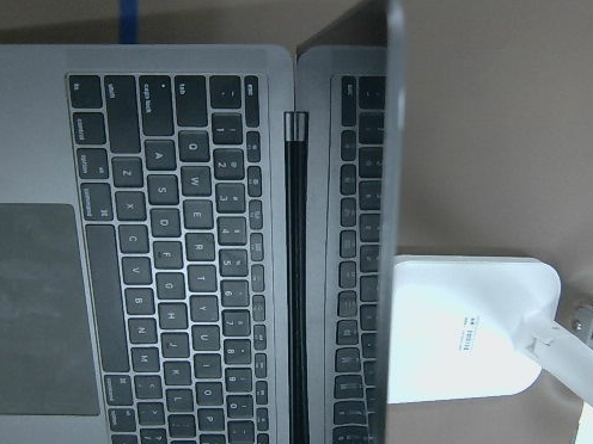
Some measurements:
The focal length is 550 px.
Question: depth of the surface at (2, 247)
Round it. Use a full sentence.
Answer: The surface at (2, 247) sits 32cm from the camera.

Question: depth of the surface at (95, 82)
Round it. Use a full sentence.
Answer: The surface at (95, 82) sits 30cm from the camera.

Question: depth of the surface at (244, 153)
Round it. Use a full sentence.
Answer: The surface at (244, 153) sits 31cm from the camera.

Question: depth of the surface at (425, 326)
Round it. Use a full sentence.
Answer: The surface at (425, 326) sits 42cm from the camera.

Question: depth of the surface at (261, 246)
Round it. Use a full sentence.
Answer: The surface at (261, 246) sits 33cm from the camera.

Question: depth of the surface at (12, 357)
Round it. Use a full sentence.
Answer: The surface at (12, 357) sits 34cm from the camera.

